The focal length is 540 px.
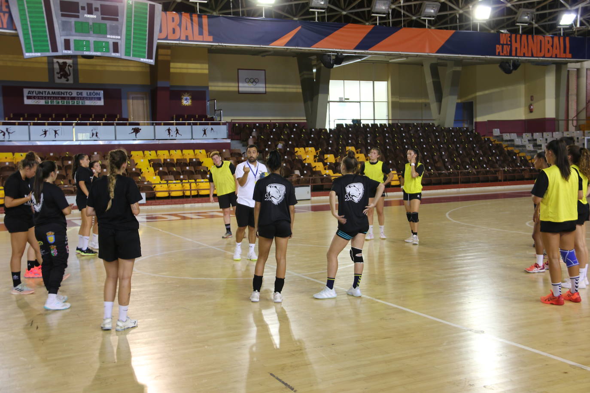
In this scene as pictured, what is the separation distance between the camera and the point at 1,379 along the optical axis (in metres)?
4.18

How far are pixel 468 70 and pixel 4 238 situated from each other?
106 ft

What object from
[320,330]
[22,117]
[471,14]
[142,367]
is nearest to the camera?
[142,367]

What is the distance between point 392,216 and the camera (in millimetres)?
15297

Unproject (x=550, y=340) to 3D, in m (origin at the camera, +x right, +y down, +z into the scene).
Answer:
(2.25, 1.27, 4.81)

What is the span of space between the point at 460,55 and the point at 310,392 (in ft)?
87.3

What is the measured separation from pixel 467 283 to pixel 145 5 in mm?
17890

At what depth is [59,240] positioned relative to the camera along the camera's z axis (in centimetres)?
609

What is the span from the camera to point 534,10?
28547 millimetres

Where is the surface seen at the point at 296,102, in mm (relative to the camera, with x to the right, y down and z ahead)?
(117, -5666, 32906)

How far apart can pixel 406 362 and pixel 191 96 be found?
2602cm

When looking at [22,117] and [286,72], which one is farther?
[286,72]

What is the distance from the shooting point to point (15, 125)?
2152 cm

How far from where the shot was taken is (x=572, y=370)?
13.4 ft

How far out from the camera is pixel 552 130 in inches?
1325

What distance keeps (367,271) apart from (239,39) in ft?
57.6

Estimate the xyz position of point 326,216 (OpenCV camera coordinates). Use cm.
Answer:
(91, 58, 1587)

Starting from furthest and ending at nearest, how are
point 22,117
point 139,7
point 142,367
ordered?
point 22,117, point 139,7, point 142,367

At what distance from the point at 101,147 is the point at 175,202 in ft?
16.9

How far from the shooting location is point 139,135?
23.4 m

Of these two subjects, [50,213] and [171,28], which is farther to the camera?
[171,28]

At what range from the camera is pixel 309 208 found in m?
18.8

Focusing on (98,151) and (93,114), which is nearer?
(98,151)
